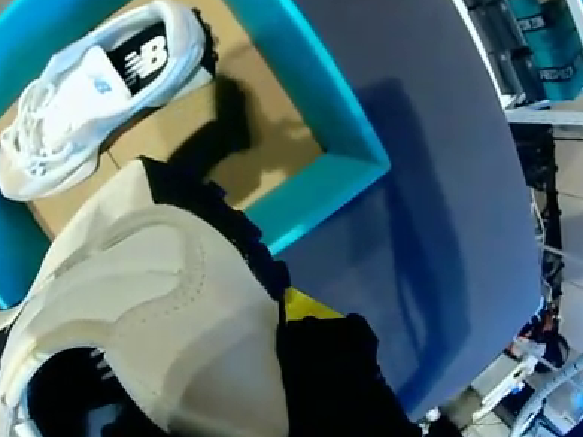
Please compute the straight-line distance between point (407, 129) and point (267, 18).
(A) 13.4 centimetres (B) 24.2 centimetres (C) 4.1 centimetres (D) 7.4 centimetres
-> (B)
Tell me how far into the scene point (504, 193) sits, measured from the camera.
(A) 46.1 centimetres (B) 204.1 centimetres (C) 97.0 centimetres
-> (A)
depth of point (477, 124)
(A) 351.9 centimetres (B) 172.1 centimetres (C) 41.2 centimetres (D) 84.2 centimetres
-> (C)
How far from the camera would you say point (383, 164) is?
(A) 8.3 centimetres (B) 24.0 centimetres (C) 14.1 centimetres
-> (B)
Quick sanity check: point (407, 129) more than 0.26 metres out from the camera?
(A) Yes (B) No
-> (A)
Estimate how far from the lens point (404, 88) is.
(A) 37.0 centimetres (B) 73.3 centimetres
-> (A)
